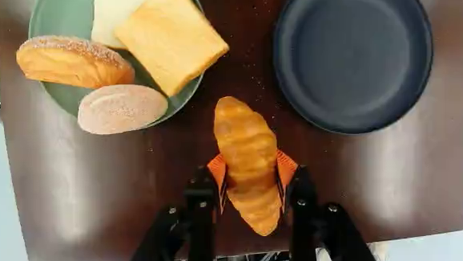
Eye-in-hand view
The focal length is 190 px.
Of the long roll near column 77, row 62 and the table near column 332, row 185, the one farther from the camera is the table.
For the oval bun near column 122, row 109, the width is 62 mm.
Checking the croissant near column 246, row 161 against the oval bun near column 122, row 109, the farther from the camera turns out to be the oval bun.
